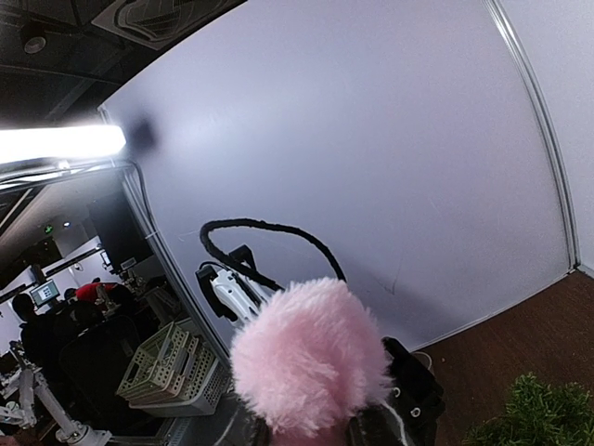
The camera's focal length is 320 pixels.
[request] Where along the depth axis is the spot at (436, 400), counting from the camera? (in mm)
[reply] 179 millimeters
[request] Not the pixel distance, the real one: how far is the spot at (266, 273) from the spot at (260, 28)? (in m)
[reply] 0.579 meters
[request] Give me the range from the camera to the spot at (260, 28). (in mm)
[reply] 612 millimeters
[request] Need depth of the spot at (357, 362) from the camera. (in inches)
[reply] 3.0 inches
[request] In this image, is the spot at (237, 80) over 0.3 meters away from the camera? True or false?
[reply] true
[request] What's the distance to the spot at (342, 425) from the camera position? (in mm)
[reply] 69 millimeters
